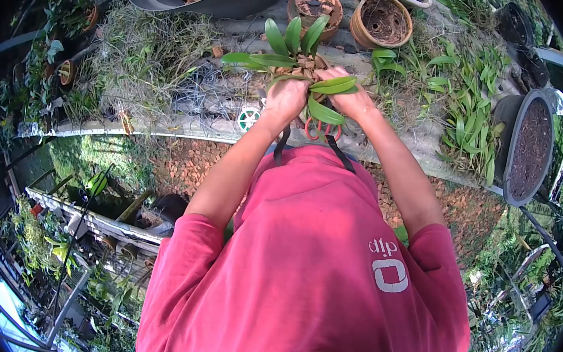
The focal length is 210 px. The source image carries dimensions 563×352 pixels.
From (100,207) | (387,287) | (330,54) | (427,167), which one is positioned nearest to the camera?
(387,287)

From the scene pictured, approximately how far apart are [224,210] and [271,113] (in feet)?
0.68

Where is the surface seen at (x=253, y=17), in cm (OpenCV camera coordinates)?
(-9.2, -52.5, 53.1)

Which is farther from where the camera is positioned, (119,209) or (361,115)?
(119,209)

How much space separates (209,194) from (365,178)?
377 millimetres

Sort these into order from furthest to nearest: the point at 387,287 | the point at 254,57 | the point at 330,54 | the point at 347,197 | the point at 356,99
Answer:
1. the point at 330,54
2. the point at 356,99
3. the point at 254,57
4. the point at 347,197
5. the point at 387,287

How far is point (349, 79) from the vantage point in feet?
1.15

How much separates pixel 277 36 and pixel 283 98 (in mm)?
133

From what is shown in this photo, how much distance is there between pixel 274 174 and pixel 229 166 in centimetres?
8.3

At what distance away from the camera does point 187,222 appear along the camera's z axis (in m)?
0.29

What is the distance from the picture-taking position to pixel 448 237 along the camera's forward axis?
0.815 ft

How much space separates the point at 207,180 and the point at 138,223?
1.40m

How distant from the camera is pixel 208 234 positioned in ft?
0.95

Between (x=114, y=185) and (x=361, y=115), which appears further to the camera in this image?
(x=114, y=185)

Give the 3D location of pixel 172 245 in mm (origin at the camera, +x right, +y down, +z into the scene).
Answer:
(-164, 102, 267)

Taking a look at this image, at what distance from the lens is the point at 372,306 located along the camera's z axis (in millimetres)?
162

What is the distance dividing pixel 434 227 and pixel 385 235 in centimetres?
9.6

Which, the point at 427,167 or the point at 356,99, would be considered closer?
the point at 356,99

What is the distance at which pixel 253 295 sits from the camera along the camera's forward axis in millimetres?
175

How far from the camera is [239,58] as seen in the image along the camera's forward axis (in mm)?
339

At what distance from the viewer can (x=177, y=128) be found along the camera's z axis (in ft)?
2.25

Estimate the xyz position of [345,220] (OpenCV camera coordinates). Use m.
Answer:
(0.085, 0.059, 0.265)

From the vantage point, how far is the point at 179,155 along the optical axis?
139.8 cm
